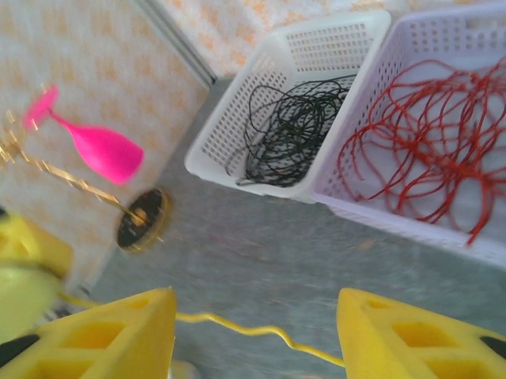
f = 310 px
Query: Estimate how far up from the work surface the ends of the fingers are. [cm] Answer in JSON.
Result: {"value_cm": 32.1}
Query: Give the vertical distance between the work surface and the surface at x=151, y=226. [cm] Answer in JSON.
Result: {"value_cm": 2.1}
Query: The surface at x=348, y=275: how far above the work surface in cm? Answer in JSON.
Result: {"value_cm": 0.0}
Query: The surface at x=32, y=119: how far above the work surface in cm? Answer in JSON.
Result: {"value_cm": 30.7}
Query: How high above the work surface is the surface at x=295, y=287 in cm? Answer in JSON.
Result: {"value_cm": 0.0}
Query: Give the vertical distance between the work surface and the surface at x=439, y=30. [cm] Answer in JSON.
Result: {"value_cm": 5.7}
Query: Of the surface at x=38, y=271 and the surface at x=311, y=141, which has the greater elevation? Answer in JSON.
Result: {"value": "surface at x=38, y=271"}
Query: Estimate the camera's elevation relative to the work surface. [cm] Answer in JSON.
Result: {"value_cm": 40.5}
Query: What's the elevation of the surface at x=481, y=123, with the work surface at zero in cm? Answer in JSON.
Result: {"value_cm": 2.1}
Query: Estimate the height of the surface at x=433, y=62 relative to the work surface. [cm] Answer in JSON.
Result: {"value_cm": 1.7}
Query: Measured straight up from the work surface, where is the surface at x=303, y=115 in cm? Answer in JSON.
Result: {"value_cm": 1.7}
